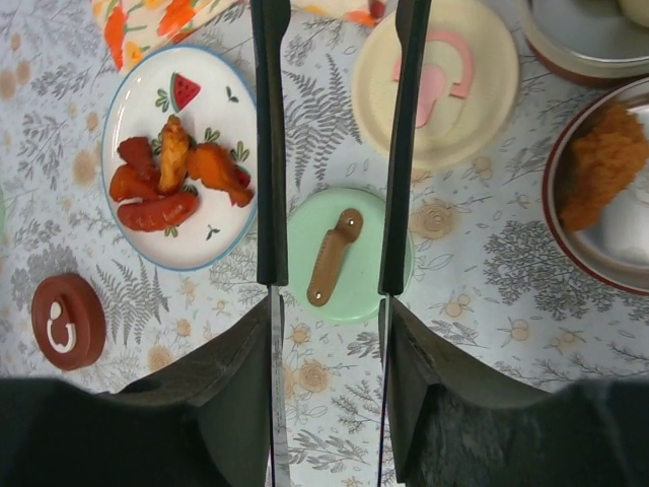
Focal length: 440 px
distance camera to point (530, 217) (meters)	0.29
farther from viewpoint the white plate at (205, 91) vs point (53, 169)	point (53, 169)
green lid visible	true
